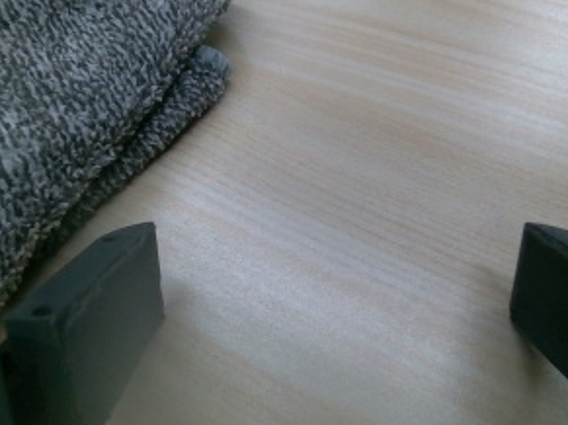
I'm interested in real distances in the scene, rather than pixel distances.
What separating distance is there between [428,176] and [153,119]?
0.263ft

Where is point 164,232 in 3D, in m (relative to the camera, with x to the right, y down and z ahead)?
(-0.032, 0.006, 0.115)

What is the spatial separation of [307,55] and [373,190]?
56mm

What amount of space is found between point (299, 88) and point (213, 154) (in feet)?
0.119

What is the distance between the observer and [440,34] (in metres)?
0.148

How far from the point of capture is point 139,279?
0.080 meters

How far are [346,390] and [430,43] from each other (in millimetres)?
117

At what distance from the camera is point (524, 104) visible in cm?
13.2

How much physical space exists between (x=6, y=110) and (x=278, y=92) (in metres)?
0.074

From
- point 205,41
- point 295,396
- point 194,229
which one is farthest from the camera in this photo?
point 205,41

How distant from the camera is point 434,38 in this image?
0.147 metres

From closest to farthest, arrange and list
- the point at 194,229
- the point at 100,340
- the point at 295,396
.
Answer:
the point at 100,340 < the point at 295,396 < the point at 194,229

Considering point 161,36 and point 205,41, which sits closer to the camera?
point 161,36

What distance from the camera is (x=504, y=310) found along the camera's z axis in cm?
10.1

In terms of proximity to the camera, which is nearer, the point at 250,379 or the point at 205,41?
the point at 250,379

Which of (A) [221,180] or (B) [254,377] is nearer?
(B) [254,377]

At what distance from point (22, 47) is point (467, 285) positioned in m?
0.125

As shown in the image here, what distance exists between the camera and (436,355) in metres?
0.097

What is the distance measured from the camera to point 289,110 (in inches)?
5.24

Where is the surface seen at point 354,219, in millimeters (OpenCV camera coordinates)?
(19, 2, 115)

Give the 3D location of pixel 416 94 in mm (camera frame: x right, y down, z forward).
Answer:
(43, -38, 135)

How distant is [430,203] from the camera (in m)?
0.116

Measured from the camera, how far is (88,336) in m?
0.064
